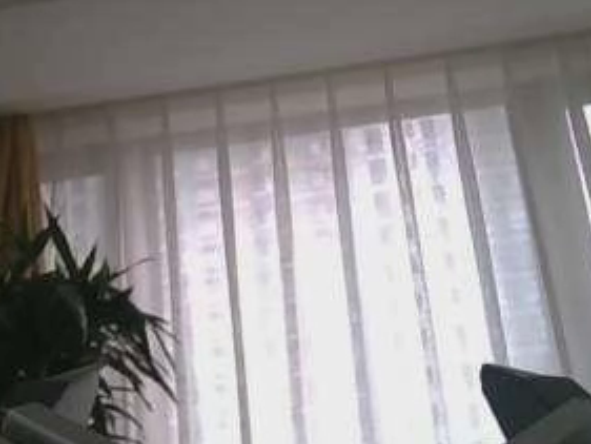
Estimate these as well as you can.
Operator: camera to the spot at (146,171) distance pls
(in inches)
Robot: 109.0 in from the camera.
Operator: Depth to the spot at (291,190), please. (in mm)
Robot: Roughly 2677 mm.
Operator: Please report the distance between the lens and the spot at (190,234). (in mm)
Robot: Depth: 2682 mm.
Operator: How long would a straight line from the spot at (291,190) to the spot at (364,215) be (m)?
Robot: About 0.250 m, straight-line.
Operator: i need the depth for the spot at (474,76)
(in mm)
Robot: It's about 2707 mm away.
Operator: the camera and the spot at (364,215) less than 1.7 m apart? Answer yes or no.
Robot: no
